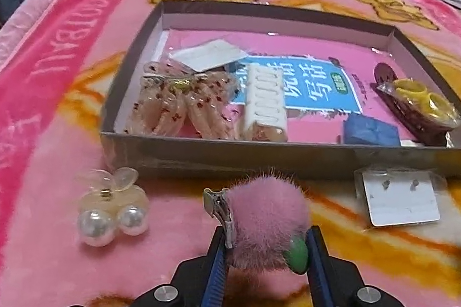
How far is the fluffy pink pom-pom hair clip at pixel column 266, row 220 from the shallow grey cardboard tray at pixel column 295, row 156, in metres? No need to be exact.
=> around 0.09 metres
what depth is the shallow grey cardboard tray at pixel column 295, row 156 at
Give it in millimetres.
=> around 185 millimetres
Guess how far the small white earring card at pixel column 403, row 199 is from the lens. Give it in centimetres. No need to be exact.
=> around 20 centimetres
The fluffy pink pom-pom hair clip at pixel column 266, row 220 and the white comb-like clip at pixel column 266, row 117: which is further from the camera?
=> the white comb-like clip
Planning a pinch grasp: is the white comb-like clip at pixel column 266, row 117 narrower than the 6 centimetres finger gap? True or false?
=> true
